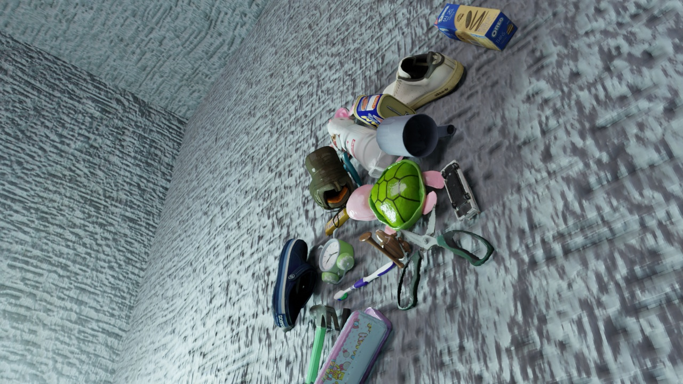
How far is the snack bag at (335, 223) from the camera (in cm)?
118.3
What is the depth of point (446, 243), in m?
0.827
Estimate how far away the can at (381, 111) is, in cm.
109.3
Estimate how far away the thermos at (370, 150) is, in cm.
113.0
